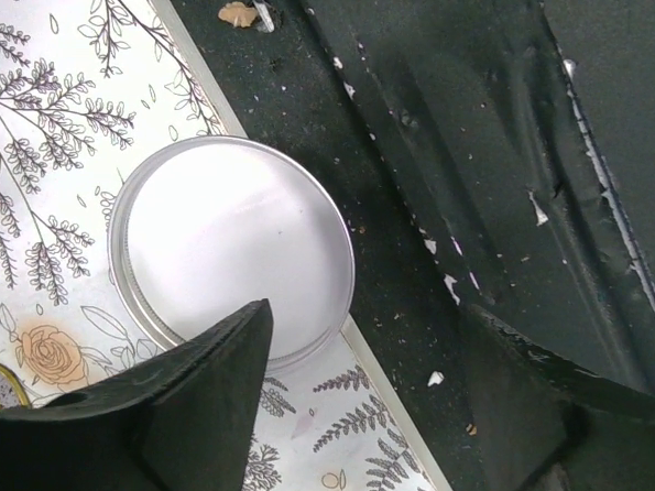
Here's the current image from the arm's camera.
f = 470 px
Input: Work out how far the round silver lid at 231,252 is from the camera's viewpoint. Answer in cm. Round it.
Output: 17 centimetres from the camera.
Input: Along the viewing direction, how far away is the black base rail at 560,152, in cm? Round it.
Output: I'd estimate 14 centimetres.
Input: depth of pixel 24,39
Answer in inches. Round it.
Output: The camera is 7 inches from pixel 24,39.
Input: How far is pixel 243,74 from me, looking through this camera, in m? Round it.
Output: Roughly 0.17 metres.
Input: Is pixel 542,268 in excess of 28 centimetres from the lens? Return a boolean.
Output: False
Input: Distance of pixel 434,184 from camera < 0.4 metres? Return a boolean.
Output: True
